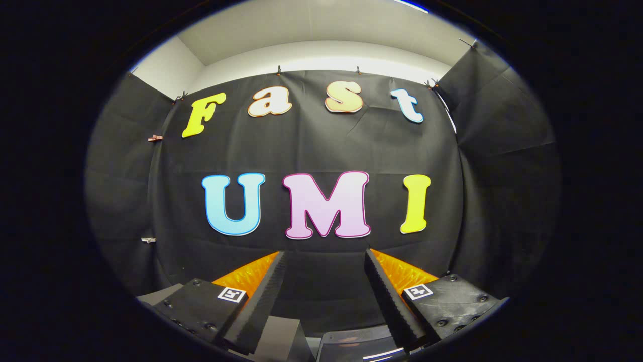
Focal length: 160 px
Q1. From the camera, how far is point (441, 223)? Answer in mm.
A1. 564 millimetres

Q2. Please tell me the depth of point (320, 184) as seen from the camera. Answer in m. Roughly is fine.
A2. 0.55 metres

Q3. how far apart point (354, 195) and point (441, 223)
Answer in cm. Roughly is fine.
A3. 45 centimetres

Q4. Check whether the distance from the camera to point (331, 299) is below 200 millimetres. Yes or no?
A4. no

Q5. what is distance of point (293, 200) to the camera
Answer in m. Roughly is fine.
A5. 0.53 metres

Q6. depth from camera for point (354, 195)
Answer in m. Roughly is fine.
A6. 0.55 metres

